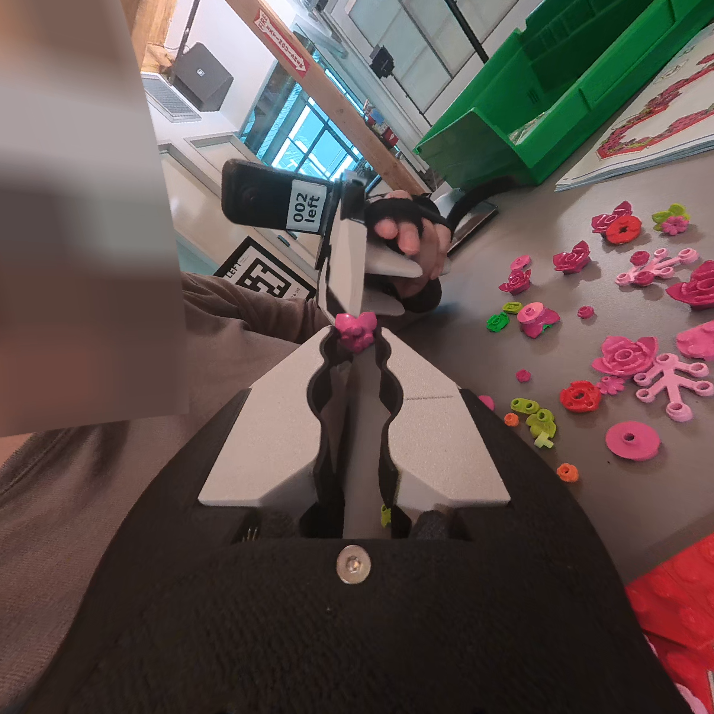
depth of the worktop located at <541, 370>
[a] 0.242m
[b] 0.170m
[b]
Please compute the straight-line distance between point <686, 344> and the worktop located at <541, 370>.
[a] 0.024m
[b] 0.058m
[c] 0.090m
[d] 0.037m
[b]
Nearer to camera: point <86, 485>, or point <467, 62>?
[a] point <467, 62>
[b] point <86, 485>
[b]
How far is point <686, 344> from me, looking through this camera?
[a] 0.122m
[b] 0.197m
[a]
In three-dimensional space, how far apart are point <467, 62> and point <86, 485>?
[a] 6.591m
[b] 13.559m
[c] 27.895m
[a]
Quick one: depth of point <100, 530>?
[a] 0.103m
[b] 0.158m
[b]
How long would a straight line from point <164, 664> to point <377, 457> be?
[a] 0.203m
[b] 0.108m
[c] 0.382m
[a]
